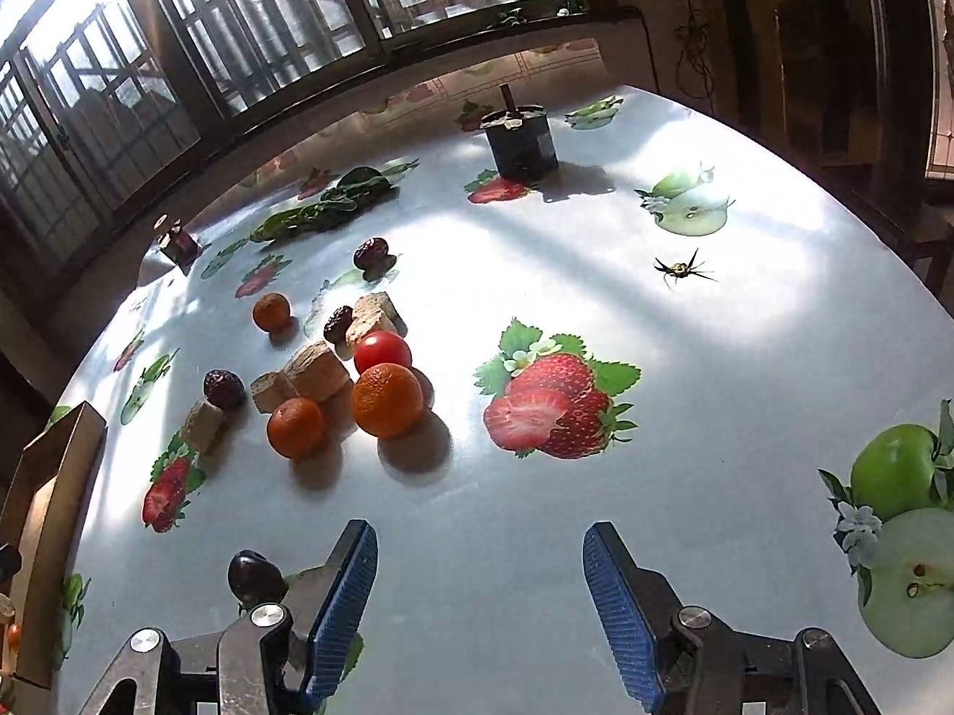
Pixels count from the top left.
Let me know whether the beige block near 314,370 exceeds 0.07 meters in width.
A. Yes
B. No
B
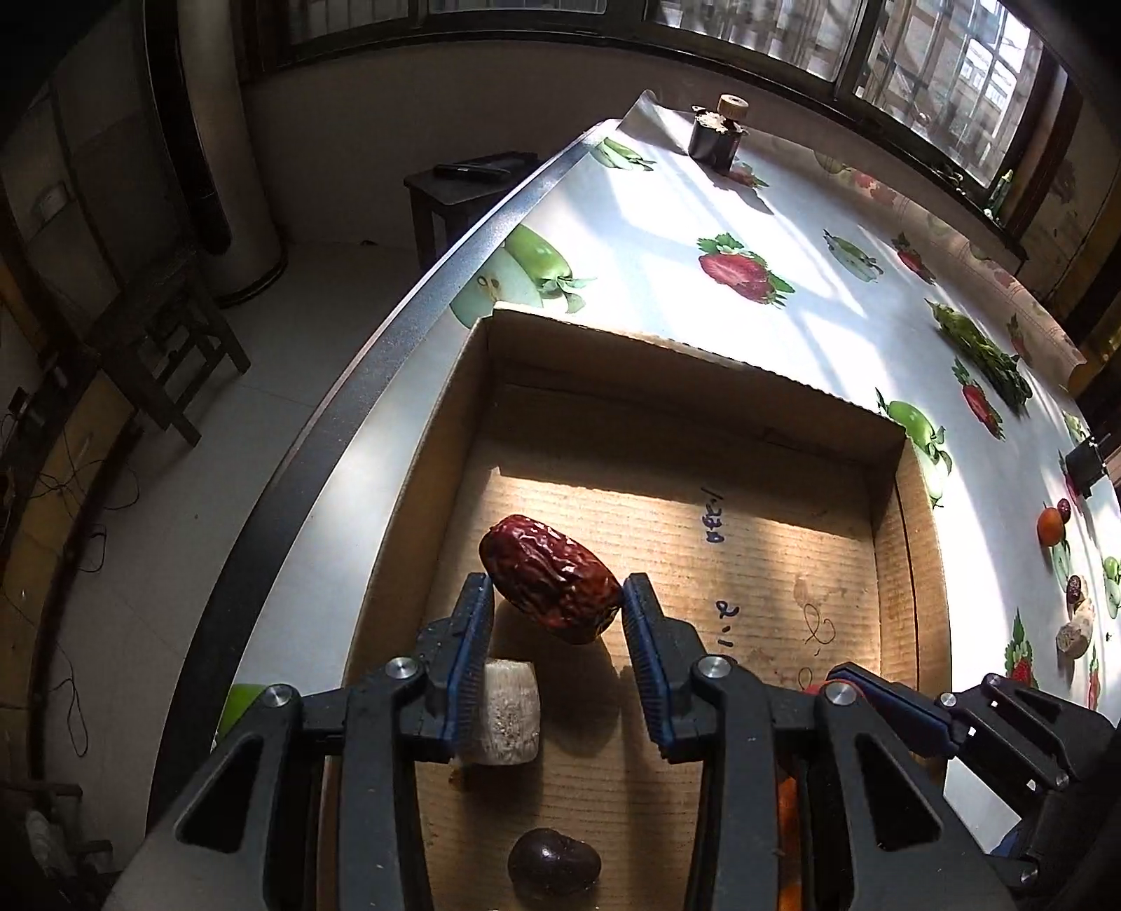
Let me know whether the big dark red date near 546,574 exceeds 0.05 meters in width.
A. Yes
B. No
B
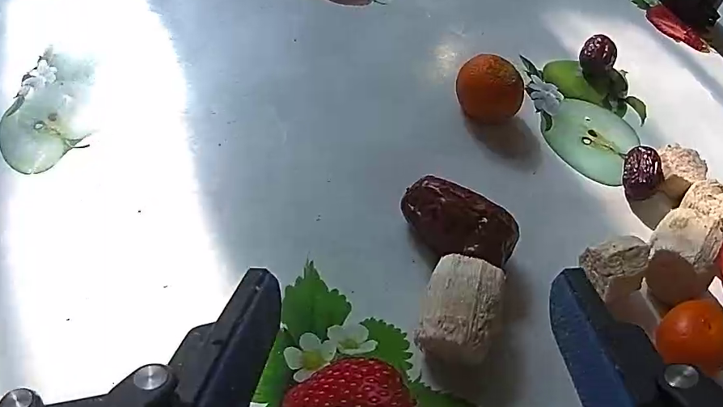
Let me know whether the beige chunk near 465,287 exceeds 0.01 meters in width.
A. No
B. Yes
B
